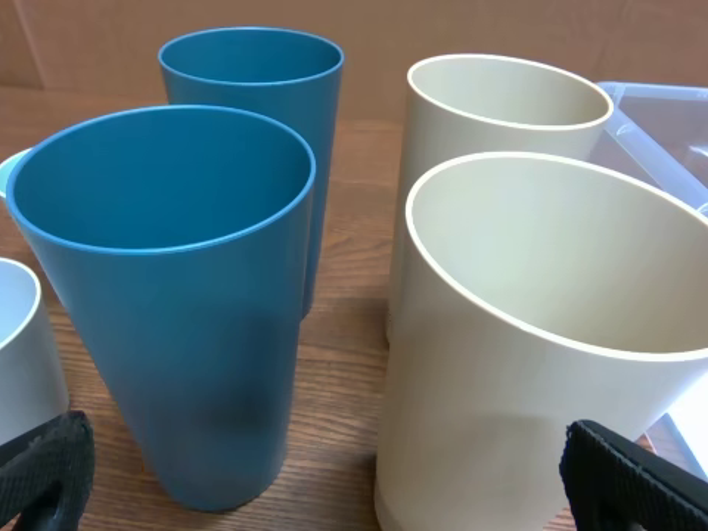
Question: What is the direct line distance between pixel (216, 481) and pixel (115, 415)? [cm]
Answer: 9.4

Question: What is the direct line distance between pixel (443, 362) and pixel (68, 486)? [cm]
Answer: 8.7

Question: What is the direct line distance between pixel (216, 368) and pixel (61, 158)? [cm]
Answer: 8.4

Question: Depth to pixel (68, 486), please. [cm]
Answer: 8.4

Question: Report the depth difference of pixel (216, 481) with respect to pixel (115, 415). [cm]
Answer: -5.8

